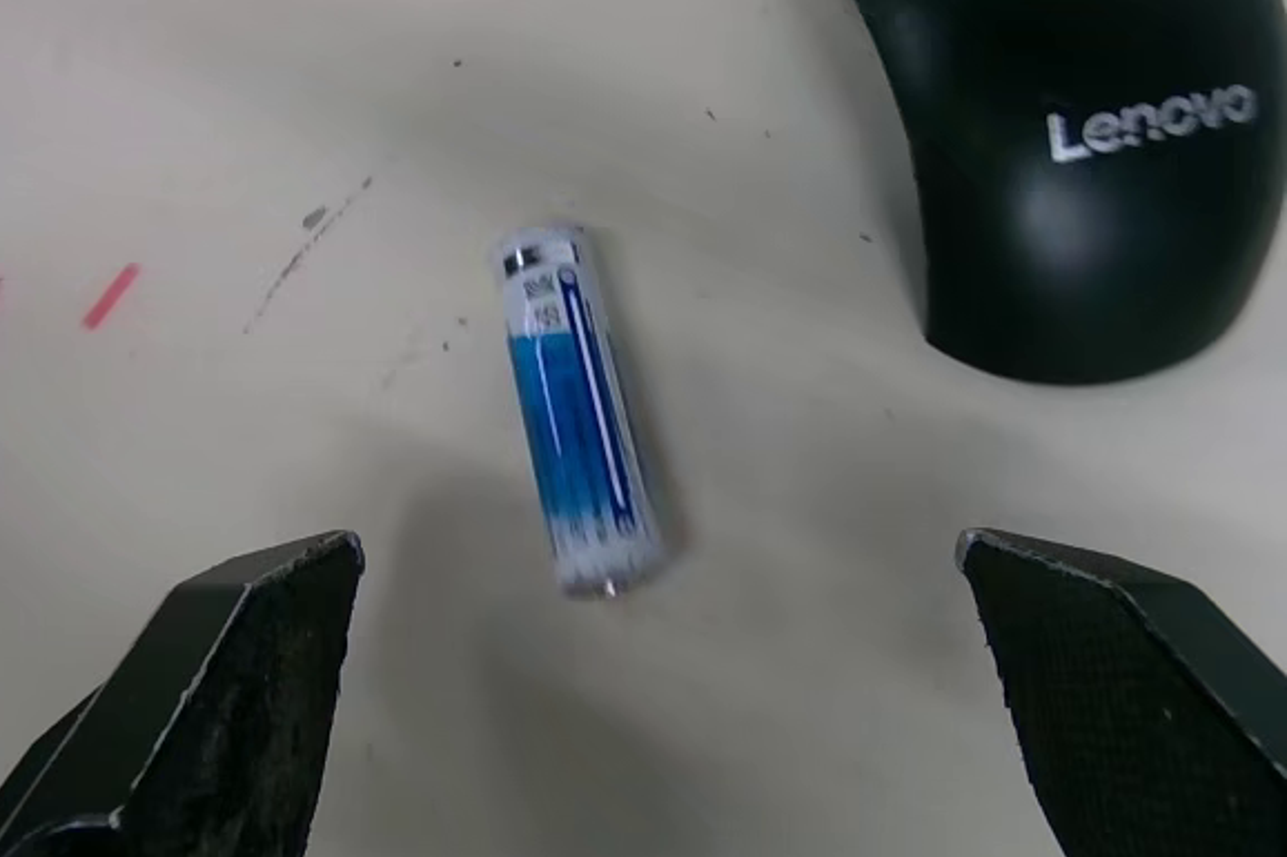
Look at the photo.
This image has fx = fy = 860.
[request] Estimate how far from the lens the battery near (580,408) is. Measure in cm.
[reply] The depth is 11.7cm.
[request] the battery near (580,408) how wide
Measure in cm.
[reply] Somewhere near 1.4cm.
